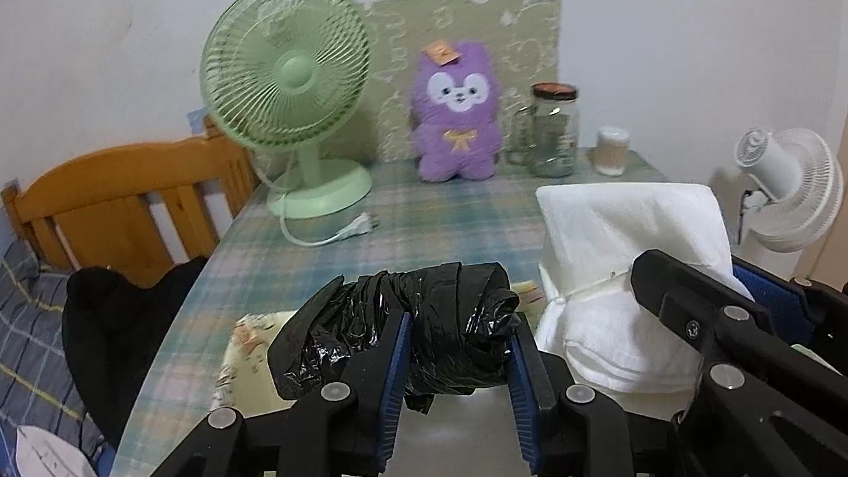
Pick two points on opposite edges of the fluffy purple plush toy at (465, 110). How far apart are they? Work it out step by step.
True size ≈ 13.0 cm
Endpoints: (413, 113), (497, 109)
Size in pixels = sqrt((497 - 413)^2 + (113 - 109)^2) = 84 px
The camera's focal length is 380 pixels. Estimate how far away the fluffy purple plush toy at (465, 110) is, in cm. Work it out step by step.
Depth = focal length * true size / size in pixels = 380 * 13.0 / 84 = 58.8 cm
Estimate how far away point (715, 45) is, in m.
0.595
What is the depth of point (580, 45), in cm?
59.2
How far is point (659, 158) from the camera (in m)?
0.725
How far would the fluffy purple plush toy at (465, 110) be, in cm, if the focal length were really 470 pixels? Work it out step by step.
Depth = focal length * true size / size in pixels = 470 * 13.0 / 84 = 72.7 cm
